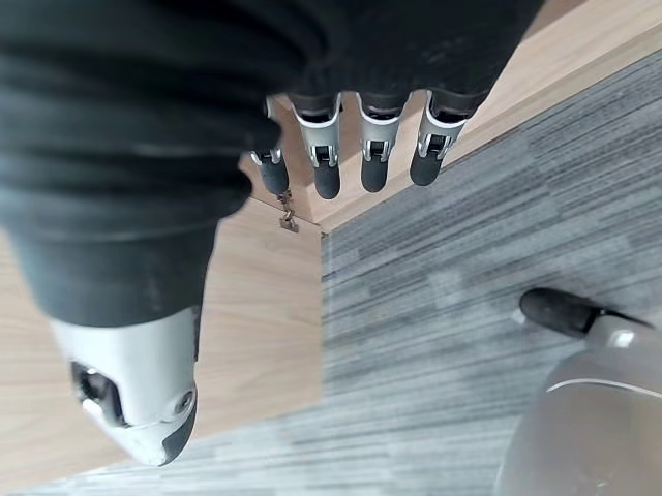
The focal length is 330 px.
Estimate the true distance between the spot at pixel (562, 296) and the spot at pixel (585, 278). 5cm.
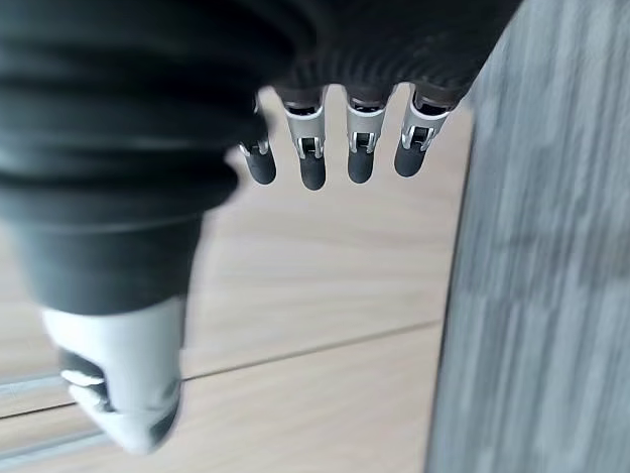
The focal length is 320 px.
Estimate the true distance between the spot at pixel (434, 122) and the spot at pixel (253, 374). 38cm.
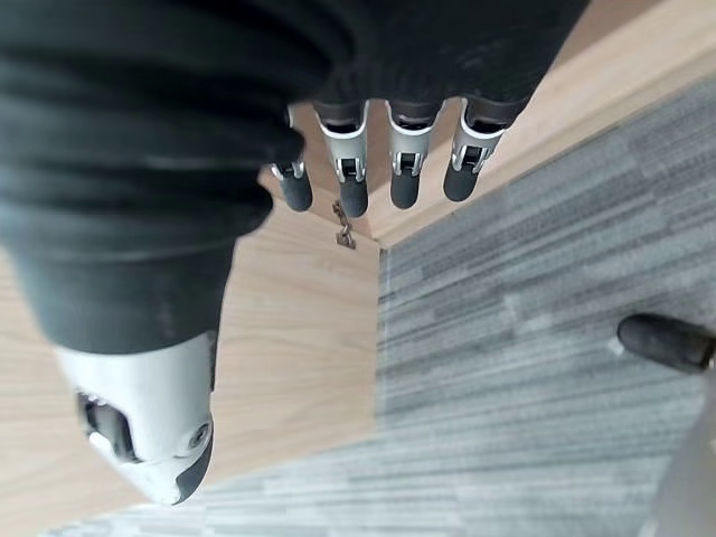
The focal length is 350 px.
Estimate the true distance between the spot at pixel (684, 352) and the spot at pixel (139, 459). 60cm.
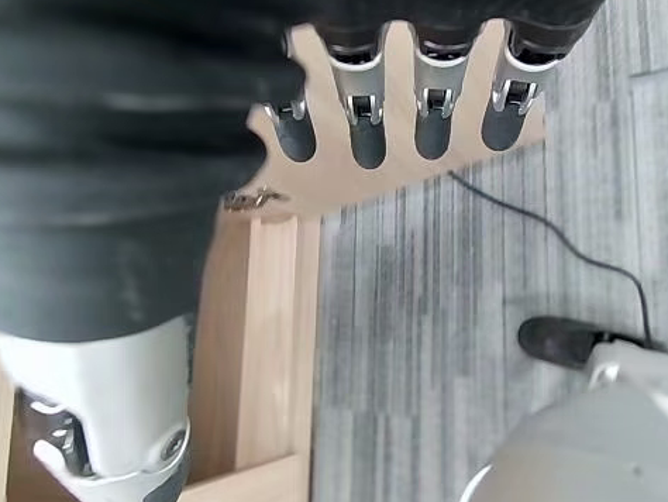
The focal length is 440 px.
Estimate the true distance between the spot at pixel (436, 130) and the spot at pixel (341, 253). 64cm.
